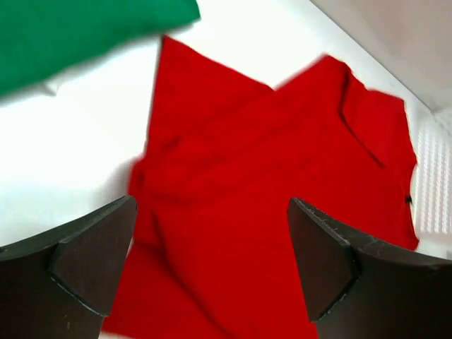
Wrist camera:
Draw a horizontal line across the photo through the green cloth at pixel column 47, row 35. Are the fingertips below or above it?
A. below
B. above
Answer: A
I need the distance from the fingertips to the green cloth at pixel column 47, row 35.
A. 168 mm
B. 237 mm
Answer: A
